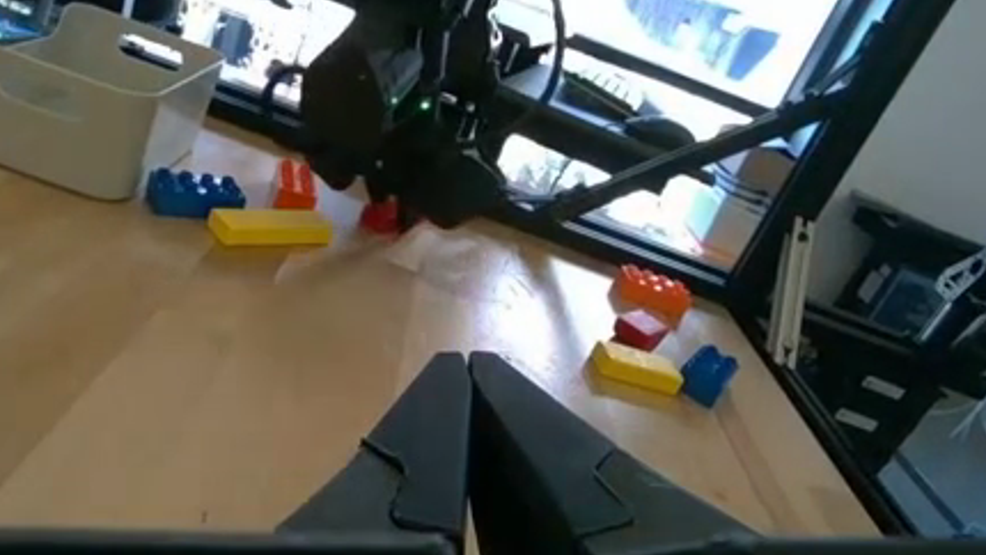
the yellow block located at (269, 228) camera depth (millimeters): 531
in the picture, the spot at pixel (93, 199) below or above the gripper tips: above
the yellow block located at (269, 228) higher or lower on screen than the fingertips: higher
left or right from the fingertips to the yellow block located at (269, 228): left
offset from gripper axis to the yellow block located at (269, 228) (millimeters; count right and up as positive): (-98, -102)
